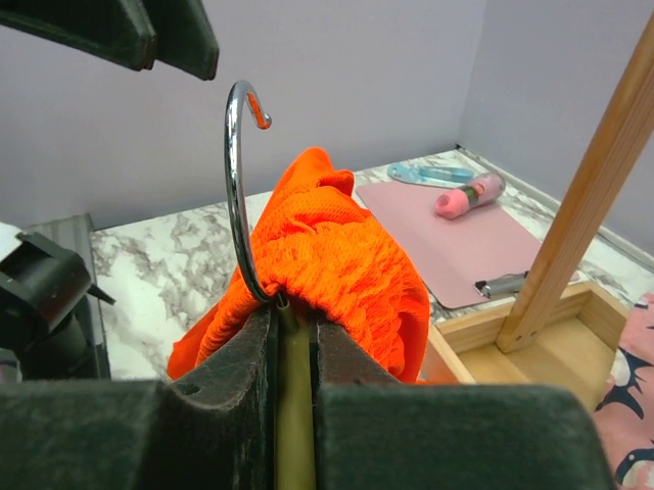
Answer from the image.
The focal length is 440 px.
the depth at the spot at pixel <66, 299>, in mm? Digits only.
395
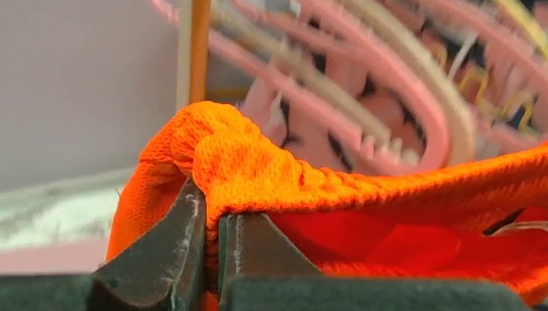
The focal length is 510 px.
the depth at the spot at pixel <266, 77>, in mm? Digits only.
498
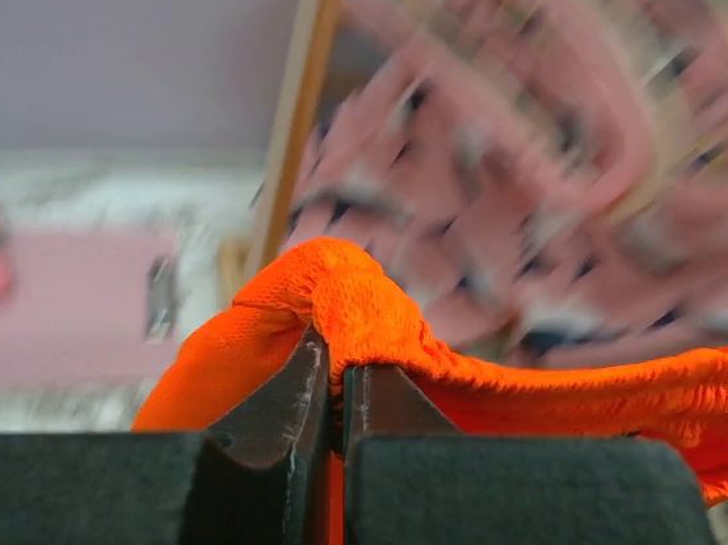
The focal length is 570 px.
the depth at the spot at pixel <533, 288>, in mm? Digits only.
585
